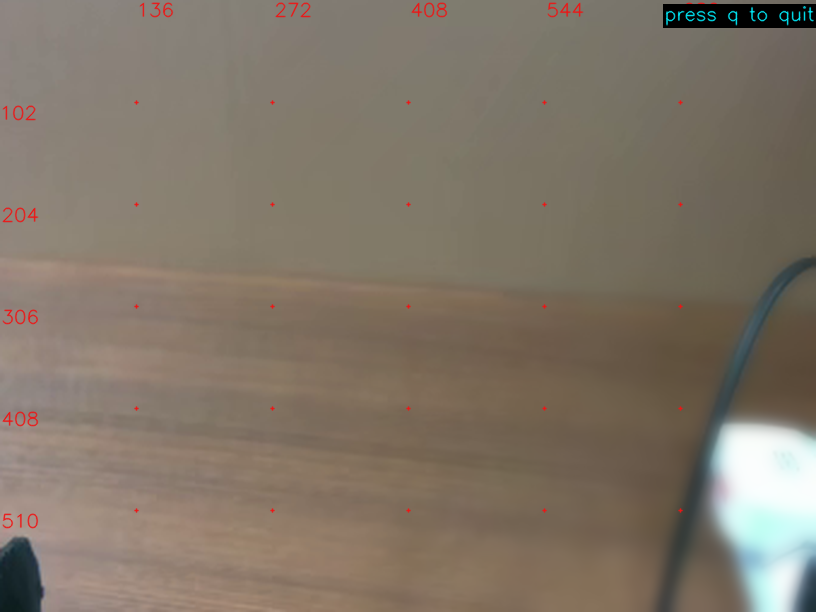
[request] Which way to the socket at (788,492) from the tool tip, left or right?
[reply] Right, no doubt.
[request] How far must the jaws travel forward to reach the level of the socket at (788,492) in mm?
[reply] Still 196 millimeters.
